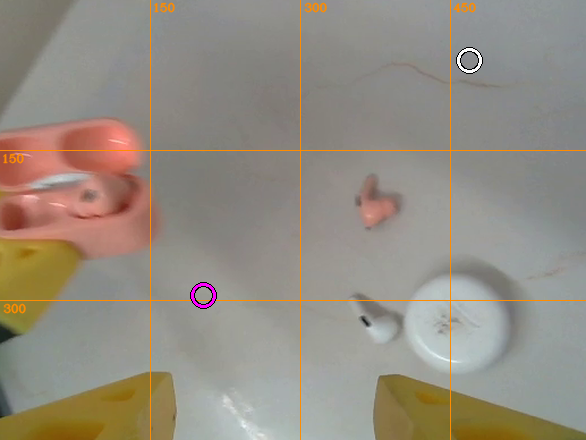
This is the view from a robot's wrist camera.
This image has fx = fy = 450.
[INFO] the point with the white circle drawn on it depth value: 273 mm
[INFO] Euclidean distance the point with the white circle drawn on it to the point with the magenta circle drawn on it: 229 mm
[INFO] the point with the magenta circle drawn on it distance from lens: 313 mm
